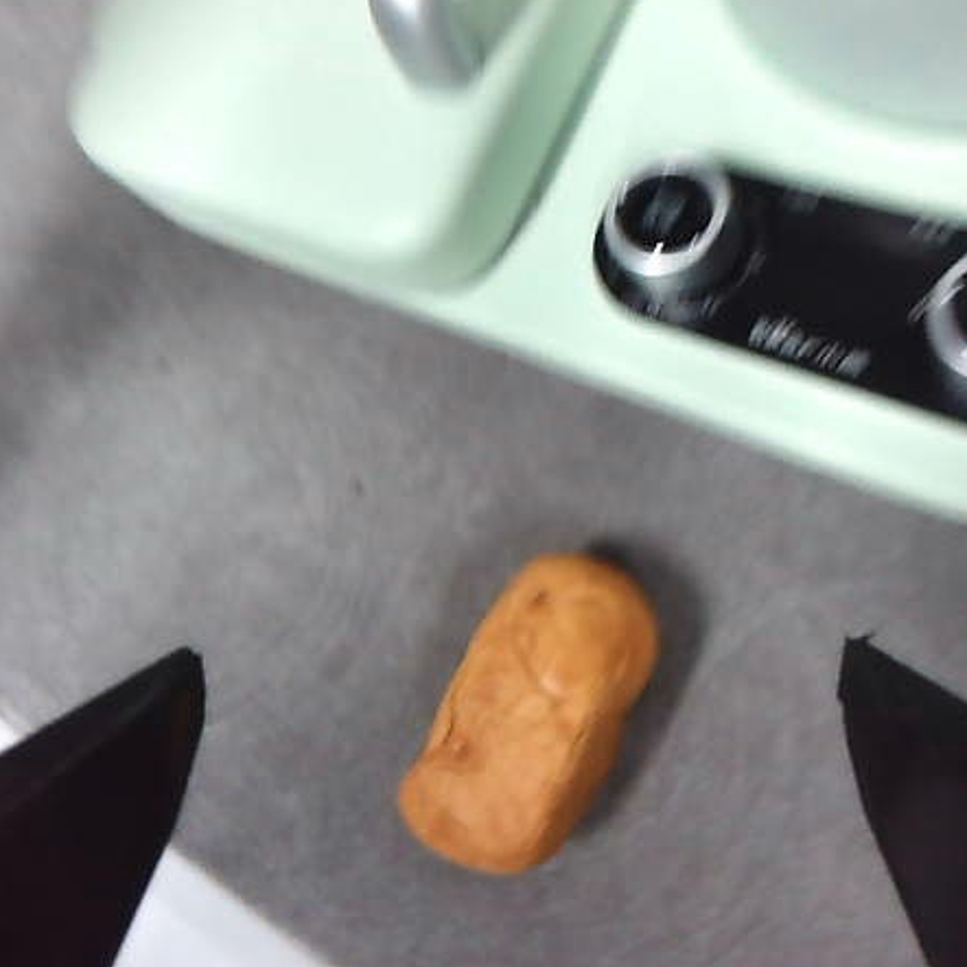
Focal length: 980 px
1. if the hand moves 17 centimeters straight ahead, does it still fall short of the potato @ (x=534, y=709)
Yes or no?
no
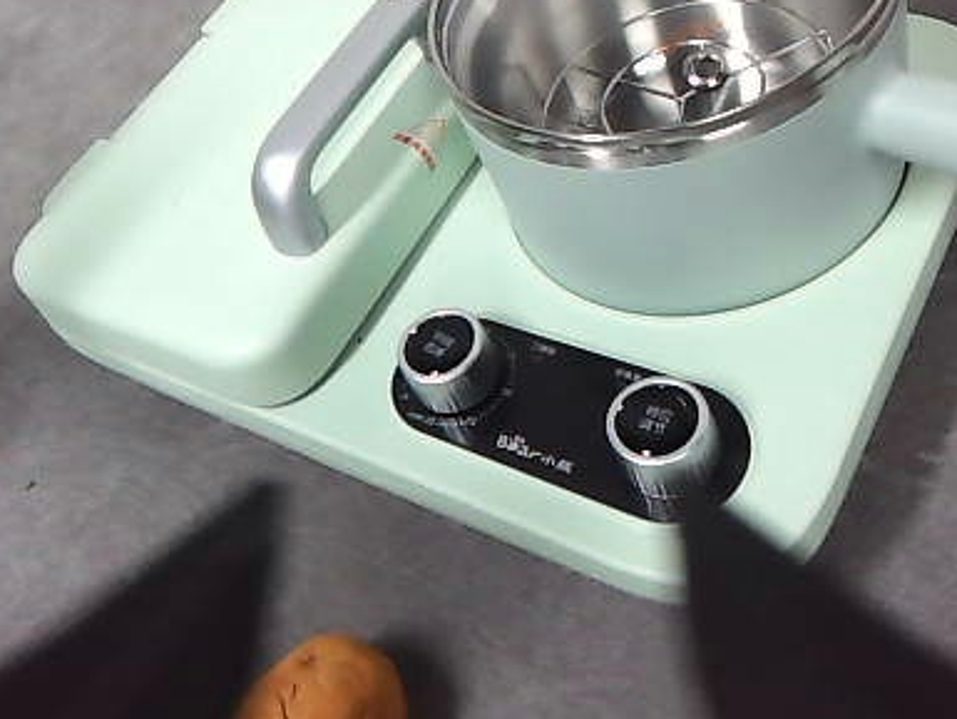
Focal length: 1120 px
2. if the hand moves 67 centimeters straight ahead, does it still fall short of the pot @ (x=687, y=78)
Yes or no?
no
